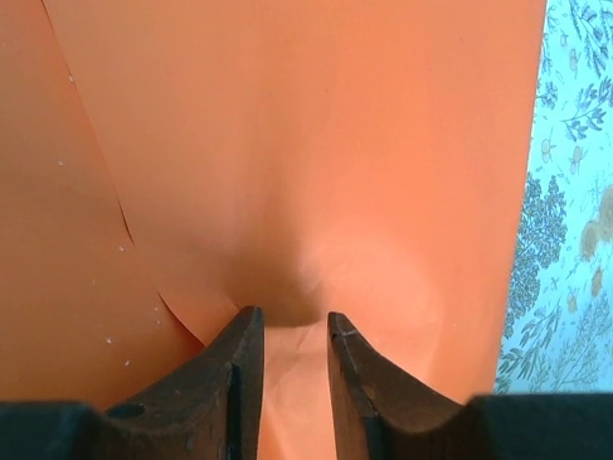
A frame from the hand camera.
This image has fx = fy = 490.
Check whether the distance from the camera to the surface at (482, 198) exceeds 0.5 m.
No
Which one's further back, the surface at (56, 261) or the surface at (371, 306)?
The surface at (371, 306)
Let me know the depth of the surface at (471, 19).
Approx. 0.213 m
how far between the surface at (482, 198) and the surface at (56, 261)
Approx. 0.182 m
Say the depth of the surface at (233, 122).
Approx. 0.149 m
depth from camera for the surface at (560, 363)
Approx. 0.350 m
